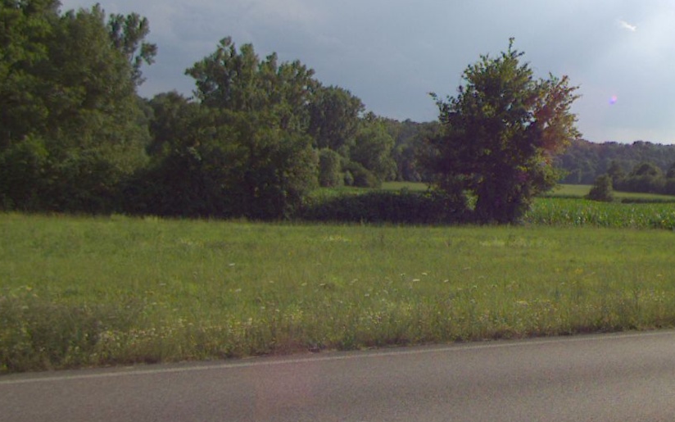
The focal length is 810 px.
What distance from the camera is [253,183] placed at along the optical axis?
39826 millimetres

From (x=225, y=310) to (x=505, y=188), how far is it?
34333 millimetres

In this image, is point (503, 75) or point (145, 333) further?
point (503, 75)

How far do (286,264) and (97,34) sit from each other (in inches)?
1282

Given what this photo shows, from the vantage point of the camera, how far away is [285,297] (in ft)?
37.5

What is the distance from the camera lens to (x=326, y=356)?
815cm

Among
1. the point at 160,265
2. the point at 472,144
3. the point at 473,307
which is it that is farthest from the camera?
the point at 472,144

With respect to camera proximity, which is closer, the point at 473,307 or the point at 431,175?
the point at 473,307

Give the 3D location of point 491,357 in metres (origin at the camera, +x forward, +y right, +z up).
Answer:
(7.93, 1.55, -1.41)

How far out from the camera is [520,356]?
7979mm

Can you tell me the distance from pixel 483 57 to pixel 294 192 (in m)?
13.0

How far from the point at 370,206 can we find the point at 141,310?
31.0m

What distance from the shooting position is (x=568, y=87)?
135ft

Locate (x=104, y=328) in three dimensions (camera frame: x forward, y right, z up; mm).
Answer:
(8401, -2244, -1115)

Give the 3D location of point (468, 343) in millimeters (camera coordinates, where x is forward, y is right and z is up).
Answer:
(8643, 1431, -1390)

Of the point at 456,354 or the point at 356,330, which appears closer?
the point at 456,354

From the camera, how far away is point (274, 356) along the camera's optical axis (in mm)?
8035

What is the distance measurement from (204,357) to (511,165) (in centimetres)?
3585

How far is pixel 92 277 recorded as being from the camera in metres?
12.5

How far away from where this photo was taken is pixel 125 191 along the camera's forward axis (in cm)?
3866

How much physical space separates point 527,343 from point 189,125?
3198 cm

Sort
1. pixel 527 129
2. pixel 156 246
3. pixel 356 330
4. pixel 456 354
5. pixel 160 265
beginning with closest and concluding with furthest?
pixel 456 354 < pixel 356 330 < pixel 160 265 < pixel 156 246 < pixel 527 129

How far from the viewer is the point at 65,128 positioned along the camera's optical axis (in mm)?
39947
